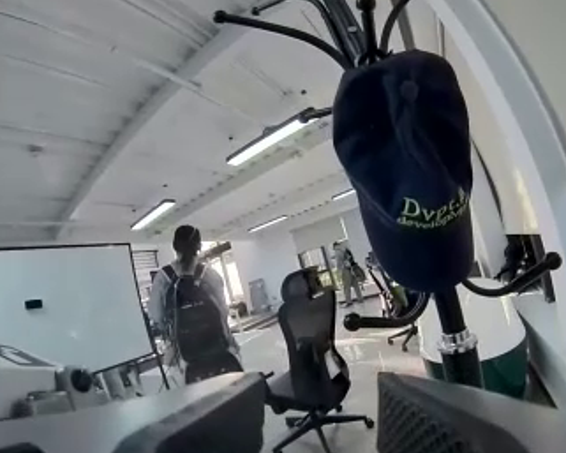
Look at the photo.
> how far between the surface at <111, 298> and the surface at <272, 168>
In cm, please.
Somewhere around 266.1cm.
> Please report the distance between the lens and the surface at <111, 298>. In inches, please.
72.3in.
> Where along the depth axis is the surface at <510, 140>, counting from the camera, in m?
The depth is 0.866m.
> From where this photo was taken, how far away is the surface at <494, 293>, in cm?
Around 25.5cm.
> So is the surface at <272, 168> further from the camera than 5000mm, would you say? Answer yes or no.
no
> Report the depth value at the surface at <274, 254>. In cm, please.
435.6cm, roughly.
